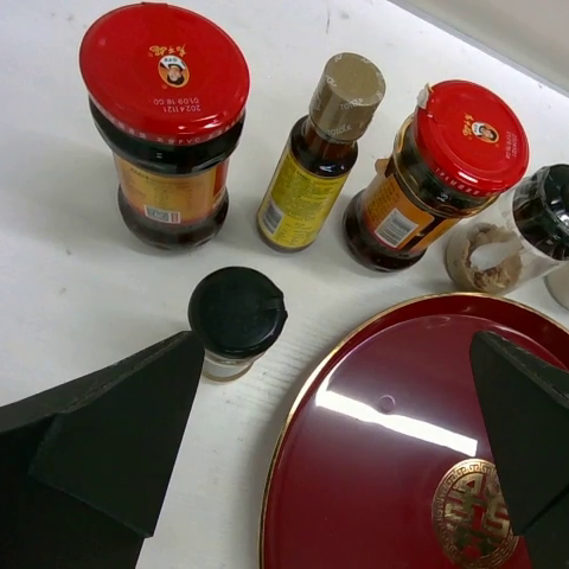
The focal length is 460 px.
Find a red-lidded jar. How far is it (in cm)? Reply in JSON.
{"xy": [165, 119], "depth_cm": 18.0}
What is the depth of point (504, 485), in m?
0.120
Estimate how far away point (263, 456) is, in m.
0.281
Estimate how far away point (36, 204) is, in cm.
28.2
